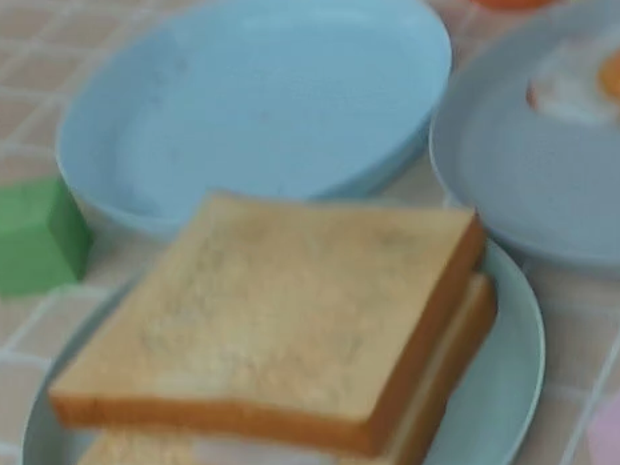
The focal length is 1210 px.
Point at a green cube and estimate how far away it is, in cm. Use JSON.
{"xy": [30, 239], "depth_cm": 49.5}
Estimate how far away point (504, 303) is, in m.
0.442
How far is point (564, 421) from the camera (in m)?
0.410
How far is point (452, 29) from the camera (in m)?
0.598
